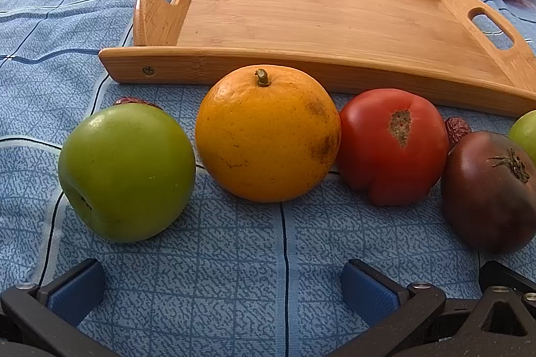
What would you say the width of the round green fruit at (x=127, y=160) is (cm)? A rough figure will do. About 5 cm, judging by the image.
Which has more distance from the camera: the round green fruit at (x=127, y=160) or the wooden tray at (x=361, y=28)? The wooden tray is the more distant one.
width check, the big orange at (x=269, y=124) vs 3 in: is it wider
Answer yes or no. No.
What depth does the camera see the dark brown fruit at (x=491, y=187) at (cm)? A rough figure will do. Close to 13 cm.
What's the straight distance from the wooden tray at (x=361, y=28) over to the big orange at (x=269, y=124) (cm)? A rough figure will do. Just about 20 cm.
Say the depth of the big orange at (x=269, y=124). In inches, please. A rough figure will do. Somewhere near 6 in.
